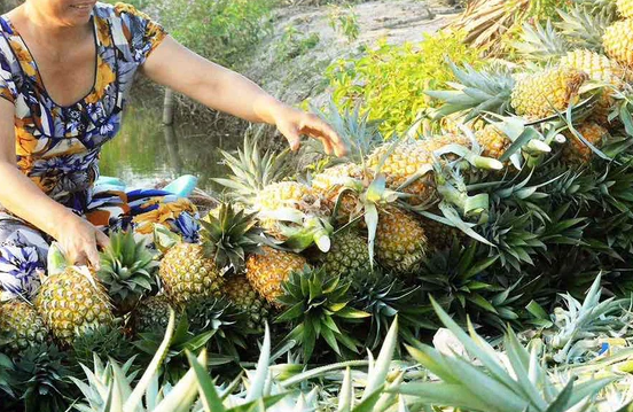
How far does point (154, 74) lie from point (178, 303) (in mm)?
1098

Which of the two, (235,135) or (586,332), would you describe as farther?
(235,135)

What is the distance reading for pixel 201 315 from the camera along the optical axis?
2.57 meters

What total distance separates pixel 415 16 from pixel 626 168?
5.87m

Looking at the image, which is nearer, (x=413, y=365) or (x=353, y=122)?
(x=413, y=365)

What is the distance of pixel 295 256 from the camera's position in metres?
2.65

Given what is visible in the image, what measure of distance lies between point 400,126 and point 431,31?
3.28 meters

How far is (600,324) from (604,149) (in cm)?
60

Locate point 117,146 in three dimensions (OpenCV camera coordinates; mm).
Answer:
(-1335, -405, 7140)

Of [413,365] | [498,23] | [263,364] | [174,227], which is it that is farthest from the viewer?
[498,23]

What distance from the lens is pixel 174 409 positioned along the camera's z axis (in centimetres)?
105

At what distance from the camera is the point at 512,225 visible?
2.80 metres

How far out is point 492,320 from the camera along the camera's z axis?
282cm

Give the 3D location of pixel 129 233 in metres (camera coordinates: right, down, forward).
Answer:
(-0.46, 0.07, 2.62)

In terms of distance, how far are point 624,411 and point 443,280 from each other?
168 cm

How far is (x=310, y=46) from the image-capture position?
8.57m

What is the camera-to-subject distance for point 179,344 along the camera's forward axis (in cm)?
248

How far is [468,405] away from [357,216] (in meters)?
1.59

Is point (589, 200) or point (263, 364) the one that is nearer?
point (263, 364)

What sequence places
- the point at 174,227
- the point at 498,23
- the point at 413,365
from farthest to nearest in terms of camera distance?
the point at 498,23, the point at 174,227, the point at 413,365

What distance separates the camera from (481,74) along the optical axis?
328cm

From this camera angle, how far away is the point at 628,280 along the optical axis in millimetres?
3022

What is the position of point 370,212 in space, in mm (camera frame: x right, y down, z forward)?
(140, 18, 2658)
